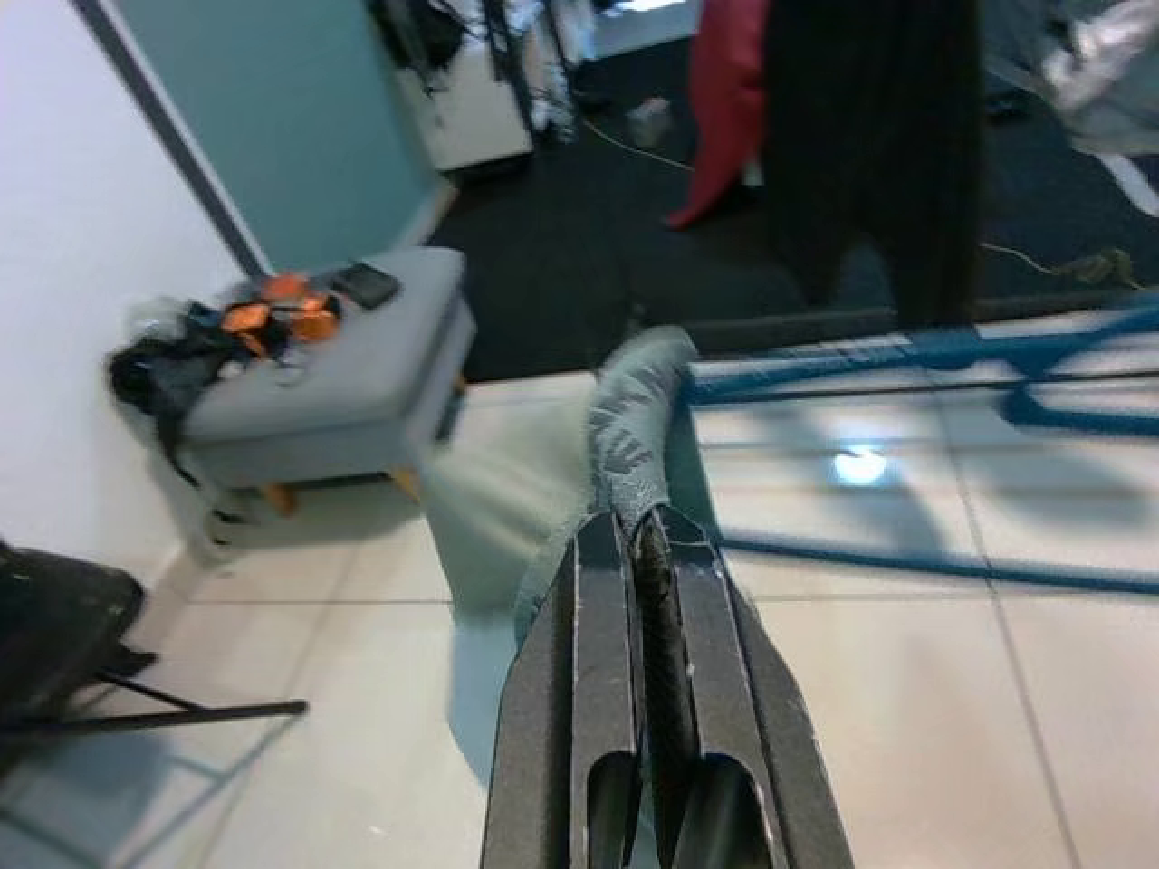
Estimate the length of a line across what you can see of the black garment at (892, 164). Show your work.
Real size ≈ 26.2 cm
Endpoints: (765, 164), (978, 164)
Size in pixels = 978 − 765 = 213 px
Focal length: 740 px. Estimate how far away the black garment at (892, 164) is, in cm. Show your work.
Depth = focal length × real size ÷ size in pixels = 740 × 26.2 ÷ 213 = 91.0 cm
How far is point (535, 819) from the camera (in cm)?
6.4
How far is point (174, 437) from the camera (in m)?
1.215
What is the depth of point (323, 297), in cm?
127.5
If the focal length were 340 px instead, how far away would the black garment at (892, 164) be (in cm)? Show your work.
Depth = focal length × real size ÷ size in pixels = 340 × 26.2 ÷ 213 = 41.8 cm
